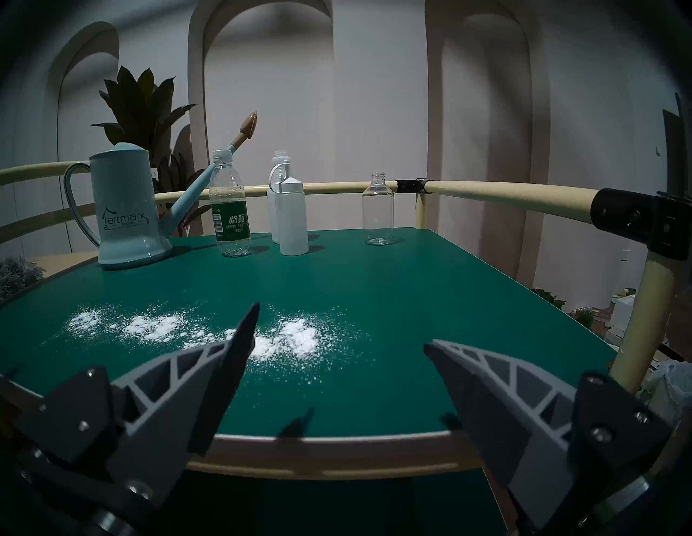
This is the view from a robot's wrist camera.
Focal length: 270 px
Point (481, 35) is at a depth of 1.4 m.
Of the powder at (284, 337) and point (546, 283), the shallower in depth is the powder at (284, 337).
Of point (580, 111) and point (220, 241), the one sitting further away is point (580, 111).
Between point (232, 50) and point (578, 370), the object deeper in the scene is point (232, 50).
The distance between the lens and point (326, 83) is 1.4 m.
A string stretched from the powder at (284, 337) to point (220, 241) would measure 0.3 m.
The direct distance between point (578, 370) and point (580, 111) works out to 2.1 m.
